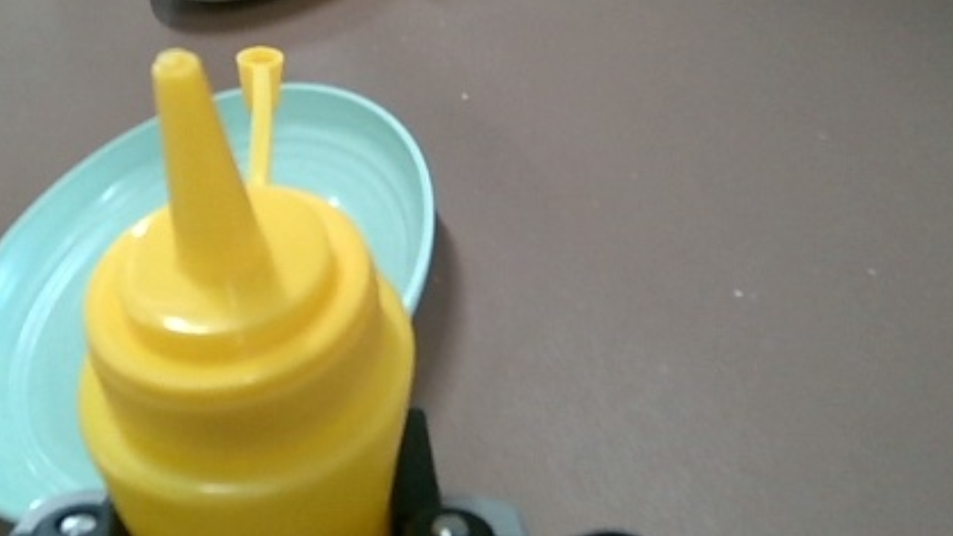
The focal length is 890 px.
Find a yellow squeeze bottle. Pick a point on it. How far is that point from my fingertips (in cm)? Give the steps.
Where the fingertips would meet: pixel (294, 459), depth ~ 16.4 cm
Yellow squeeze bottle: pixel (247, 372), depth ~ 9.7 cm
Ahead = object depth - fingertip depth = 9.7 - 16.4 = -6.7 cm
Right of the fingertips ~ -0.1 cm
Down from the fingertips ~ -3.4 cm
Total distance = sqrt(ahead**2 + right**2 + down**2) = sqrt((-6.7)**2 + (-0.1)**2 + (-3.4)**2) = 7.5 cm
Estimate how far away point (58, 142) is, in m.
0.47
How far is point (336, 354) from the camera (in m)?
0.10
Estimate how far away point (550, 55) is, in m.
0.38
